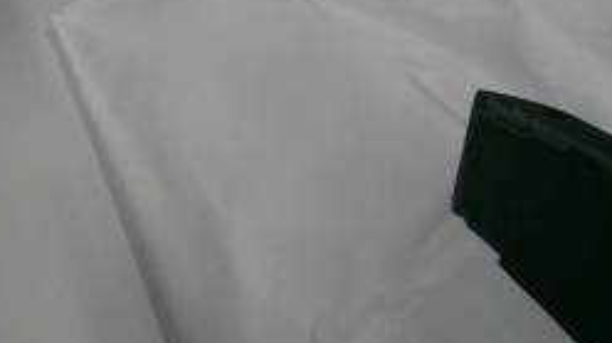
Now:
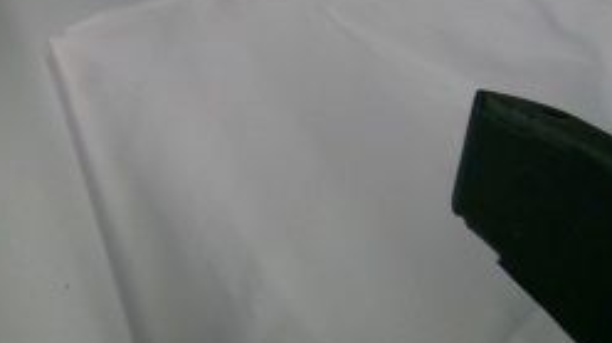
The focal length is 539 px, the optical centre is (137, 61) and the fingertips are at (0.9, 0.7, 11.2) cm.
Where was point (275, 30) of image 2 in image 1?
[248, 2]
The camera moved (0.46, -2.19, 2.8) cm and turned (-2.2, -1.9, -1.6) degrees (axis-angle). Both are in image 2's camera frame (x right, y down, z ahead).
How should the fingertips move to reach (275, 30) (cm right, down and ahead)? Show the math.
Match in image 1: (248, 2)
Lens distortion: small
With the camera's turn undone = (248, 2) rotated by (2.2, 1.9, 1.6) degrees = (269, -16)
Shift in y = -16 − 30 = -46 px
Pixels from centre = -16 − 61 = -77 px
Depth = (focal length × move down − pixels from centre × move ahead) / shift = (539 × (-2.19) − (-77) × 2.8) / (-46) = (-1180.41 − (-215.6)) / (-46) = -964.81 / (-46) = 21.0 cm
Right of the camera = (x − centre x) × depth / focal length = (275 − 137) × 21.0 / 539 = 5.4 cm
Down from the camera = (y − centre y) × depth / focal length = (30 − 61) × 21.0 / 539 = -1.2 cm
From the fingertips = (right, down, depth) − fingertips = (5.4, -1.2, 21.0) − (0.9, 0.7, 11.2) = (4.5, -1.9, 9.8) cm
Between the fingers? no
